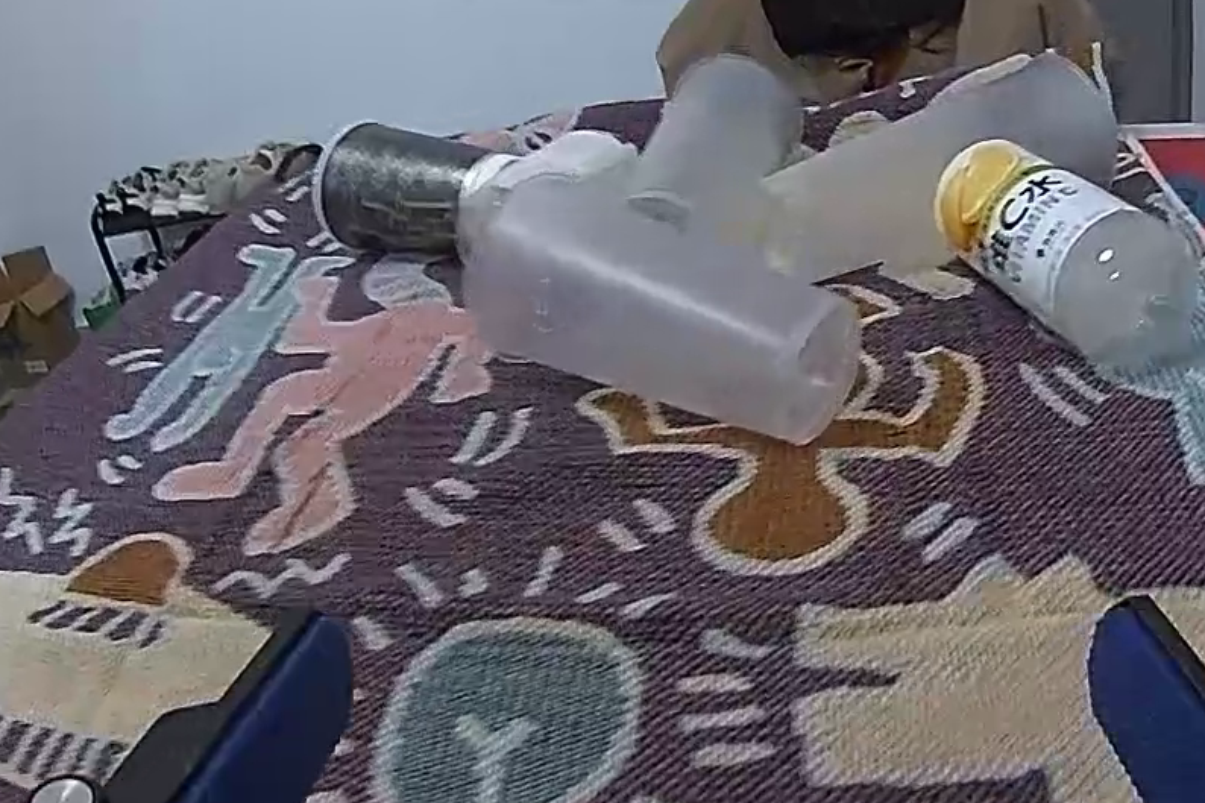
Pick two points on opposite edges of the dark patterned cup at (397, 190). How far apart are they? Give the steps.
Real size ≈ 8.1 cm
Edge pixels: (385, 256), (409, 130)
Size in the image = √((409 - 385)² + (256 - 130)²) = 128 px
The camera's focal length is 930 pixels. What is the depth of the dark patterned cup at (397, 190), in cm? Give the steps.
Depth = focal length · real size / size in the image = 930 · 8.1 / 128 = 58.9 cm
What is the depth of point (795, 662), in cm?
26.0
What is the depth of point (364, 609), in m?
0.297
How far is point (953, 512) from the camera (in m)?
0.306
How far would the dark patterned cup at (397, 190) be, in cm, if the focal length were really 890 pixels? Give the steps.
Depth = focal length · real size / size in the image = 890 · 8.1 / 128 = 56.3 cm
